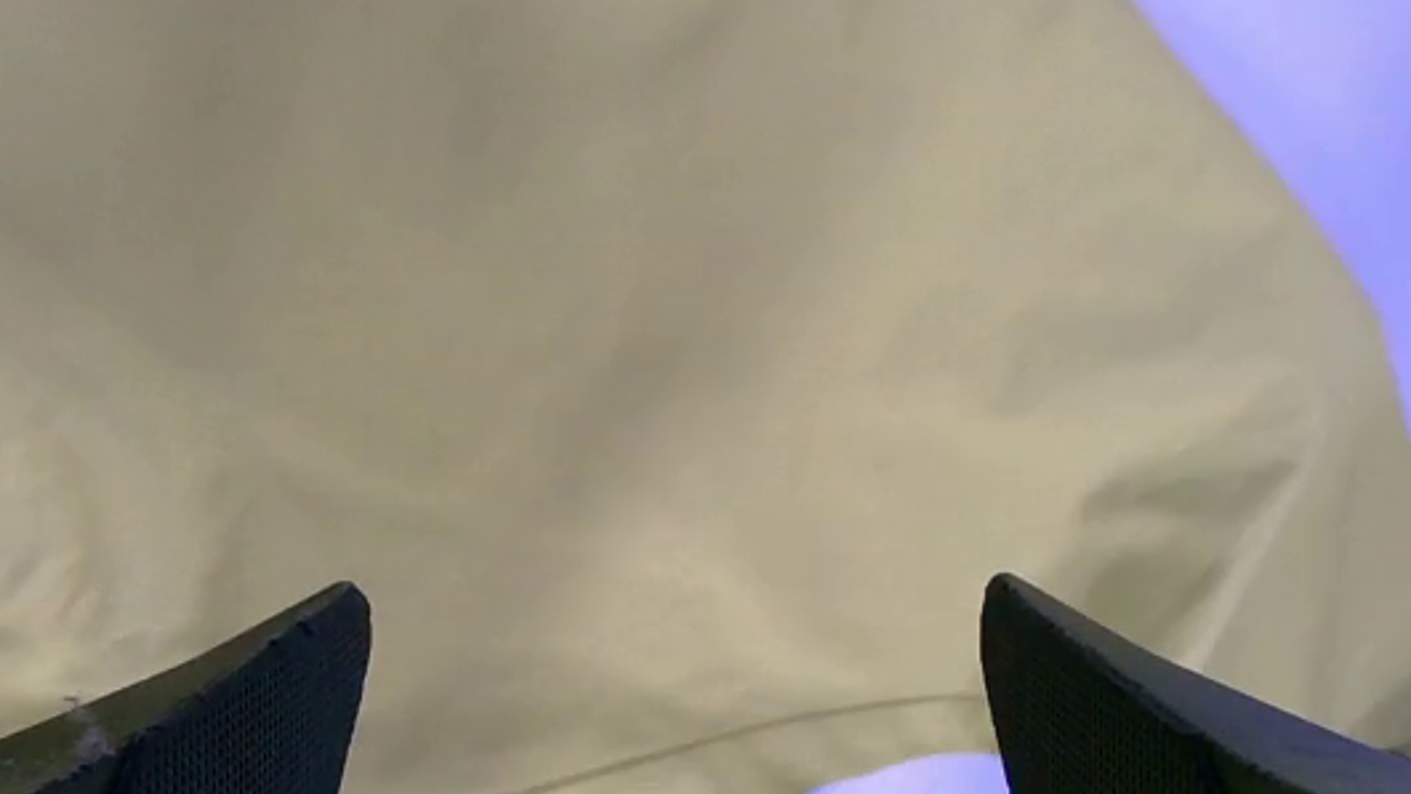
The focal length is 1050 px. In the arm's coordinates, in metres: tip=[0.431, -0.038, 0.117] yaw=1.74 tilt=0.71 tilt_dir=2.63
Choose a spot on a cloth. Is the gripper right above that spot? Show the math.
Cloth: pixel (656, 249)
Spot straight below the gripper: (448, 403)
Error right in the image ≈ 0.053 m
Error up in the image ≈ 0.032 m
Image right, in the arm's axes = (cos(yaw), sin(yaw)) = (cos(1.74), sin(1.74)) = (-0.168, 0.986)
Image up, in the arm's axes = (-sin(yaw), cos(yaw)) = (-0.986, -0.168)
Move = error right × image right + error up × image up = 0.053 × (-0.168, 0.986) + 0.032 × (-0.986, -0.168) = (-0.040, 0.047) m
Target = tip + move = (0.431, -0.038) + (-0.040, 0.047) = (0.391, 0.009) m
Distance to move = √((-0.040)² + 0.047²) = 0.062 m
Lined up (within 0.02 m)? 0.062 ≥ 0.02, so no
